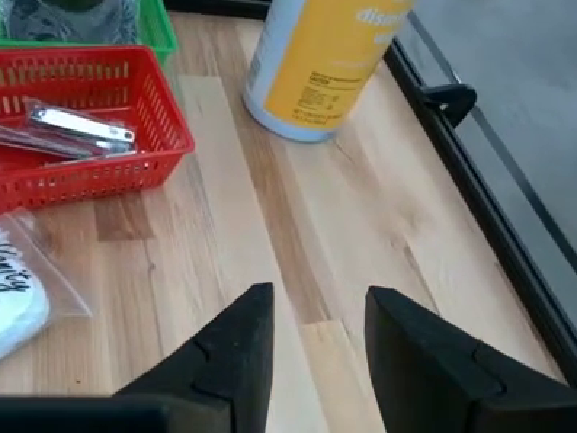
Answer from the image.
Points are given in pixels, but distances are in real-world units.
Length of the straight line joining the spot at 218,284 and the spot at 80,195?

11.9 centimetres

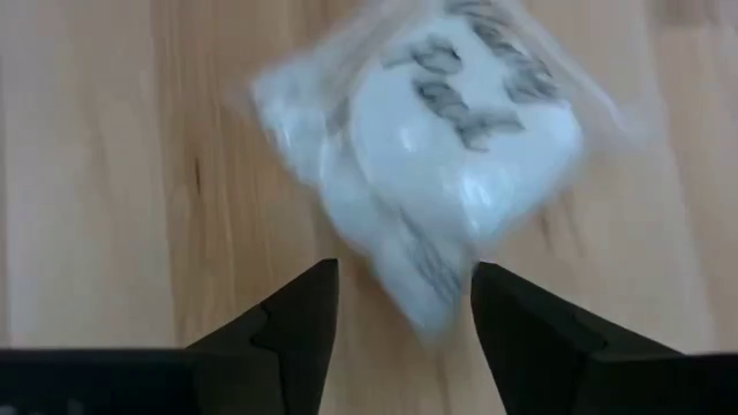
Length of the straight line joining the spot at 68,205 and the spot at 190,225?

3.6 centimetres

